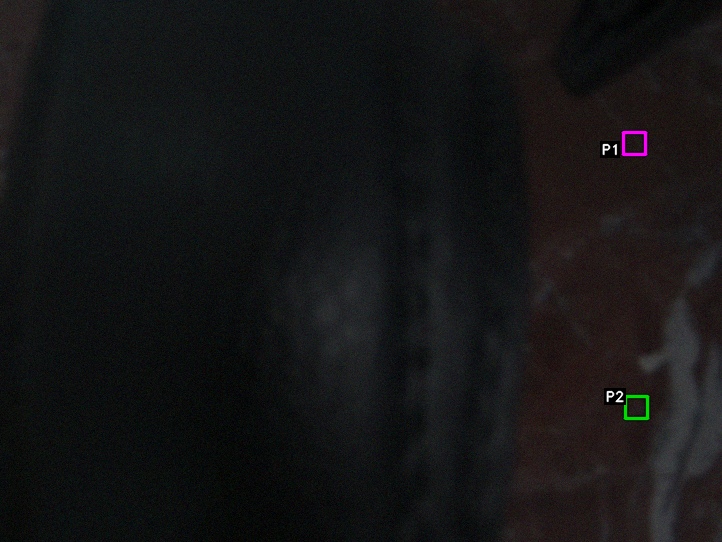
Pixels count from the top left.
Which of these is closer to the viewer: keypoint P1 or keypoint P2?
keypoint P2
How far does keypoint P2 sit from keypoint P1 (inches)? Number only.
4.4
